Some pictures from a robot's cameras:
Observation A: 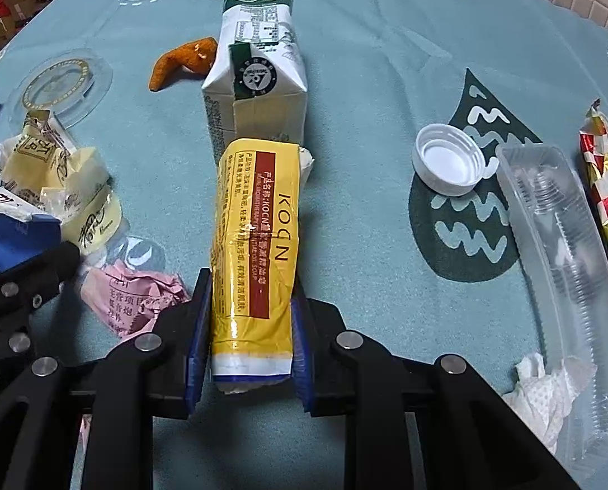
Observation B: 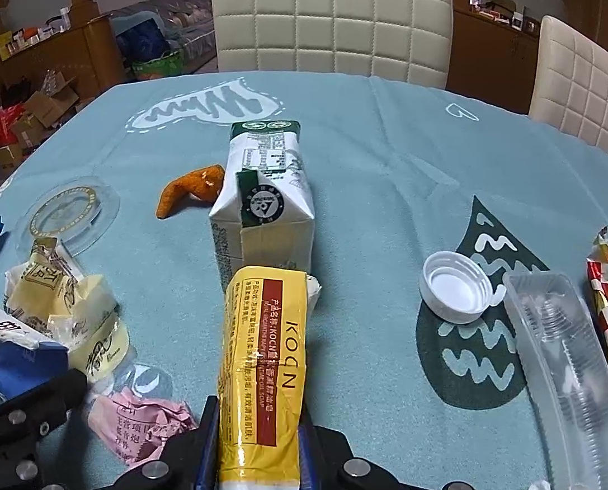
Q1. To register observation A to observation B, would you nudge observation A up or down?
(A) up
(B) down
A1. (B)

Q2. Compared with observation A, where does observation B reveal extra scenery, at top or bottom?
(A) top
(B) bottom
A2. (A)

